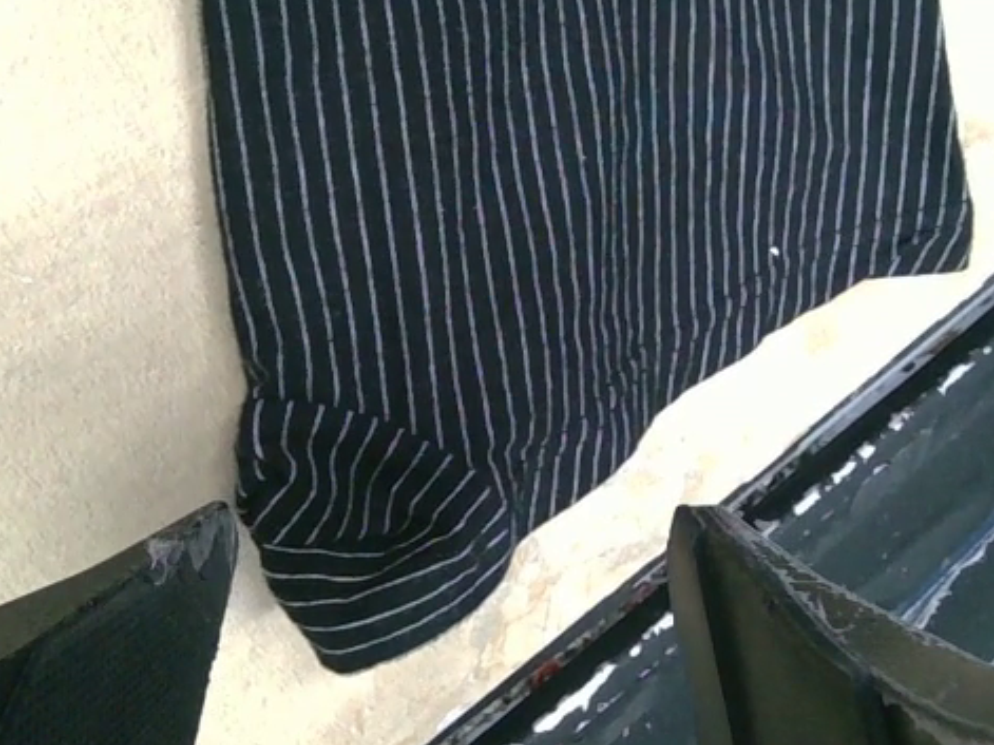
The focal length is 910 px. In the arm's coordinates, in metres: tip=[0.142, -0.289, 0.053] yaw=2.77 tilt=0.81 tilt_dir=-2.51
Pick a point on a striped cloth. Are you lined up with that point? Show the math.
Striped cloth: pixel (587, 140)
Going straight down, the gripper lands at: (377, 464)
Gap right in the image: about 0.048 m
Gap up in the image: about 0.065 m
Image right, in the arm's axes = (cos(yaw), sin(yaw)) = (cos(2.77), sin(2.77)) = (-0.932, 0.363)
Image up, in the arm's axes = (-sin(yaw), cos(yaw)) = (-0.363, -0.932)
Move = gap right * image right + gap up * image up = 0.048 * (-0.932, 0.363) + 0.065 * (-0.363, -0.932) = (-0.068, -0.043) m
New position = tip + move = (0.142, -0.289) + (-0.068, -0.043) = (0.074, -0.332) m
Length of the move = sqrt((-0.068)^2 + (-0.043)^2) = 0.080 m
Lined up (within 0.02 m)? 0.080 >= 0.02, so no
